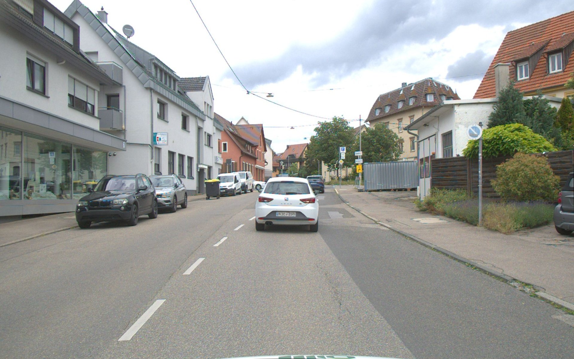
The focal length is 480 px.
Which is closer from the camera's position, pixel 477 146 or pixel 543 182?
pixel 543 182

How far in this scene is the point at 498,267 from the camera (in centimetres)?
815

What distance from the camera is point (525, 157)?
47.6 ft

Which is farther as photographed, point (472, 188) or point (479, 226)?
point (472, 188)

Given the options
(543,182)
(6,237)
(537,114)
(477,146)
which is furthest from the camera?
(537,114)

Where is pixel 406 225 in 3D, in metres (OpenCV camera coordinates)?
(3.49, 1.40, 14.66)

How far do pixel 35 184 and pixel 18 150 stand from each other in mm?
1852

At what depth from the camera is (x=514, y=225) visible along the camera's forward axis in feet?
40.4

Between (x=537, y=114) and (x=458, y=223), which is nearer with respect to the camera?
(x=458, y=223)

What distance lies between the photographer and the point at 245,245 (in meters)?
10.5

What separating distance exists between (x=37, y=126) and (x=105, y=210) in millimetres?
4442

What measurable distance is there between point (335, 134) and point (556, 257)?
69.9m

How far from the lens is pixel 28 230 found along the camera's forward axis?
46.6 feet

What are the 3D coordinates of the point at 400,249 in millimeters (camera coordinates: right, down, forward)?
(2352, 1500, 10435)

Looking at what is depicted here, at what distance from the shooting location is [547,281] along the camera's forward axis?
276 inches

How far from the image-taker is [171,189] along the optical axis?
21114 millimetres

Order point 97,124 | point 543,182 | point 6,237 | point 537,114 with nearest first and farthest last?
point 6,237, point 543,182, point 537,114, point 97,124

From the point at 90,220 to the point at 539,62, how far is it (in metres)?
32.9

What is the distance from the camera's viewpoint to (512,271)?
7.77 meters

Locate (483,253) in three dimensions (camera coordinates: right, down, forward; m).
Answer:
(3.71, 1.43, 9.36)

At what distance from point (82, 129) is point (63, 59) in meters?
3.65

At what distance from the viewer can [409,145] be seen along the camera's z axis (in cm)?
7763

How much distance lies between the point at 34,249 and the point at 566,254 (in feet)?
36.4
